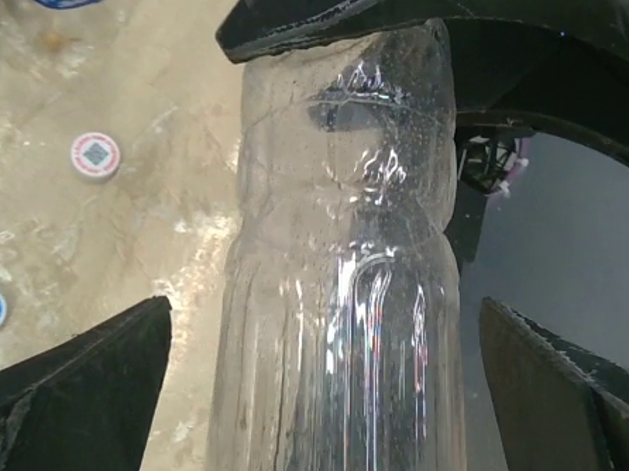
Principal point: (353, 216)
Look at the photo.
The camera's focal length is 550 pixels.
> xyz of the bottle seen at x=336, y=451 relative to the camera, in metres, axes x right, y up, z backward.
-0.003, -0.046, -0.107
